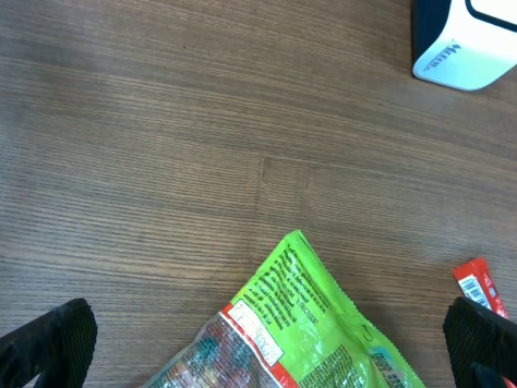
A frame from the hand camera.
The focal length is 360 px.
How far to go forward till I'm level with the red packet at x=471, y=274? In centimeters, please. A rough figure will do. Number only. 18
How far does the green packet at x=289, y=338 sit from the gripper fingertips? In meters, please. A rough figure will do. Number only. 0.14
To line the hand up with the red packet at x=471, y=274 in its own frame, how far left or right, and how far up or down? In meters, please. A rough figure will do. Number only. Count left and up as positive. (-0.17, -0.13)
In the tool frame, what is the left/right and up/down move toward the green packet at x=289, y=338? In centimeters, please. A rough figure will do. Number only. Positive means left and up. (-1, -11)
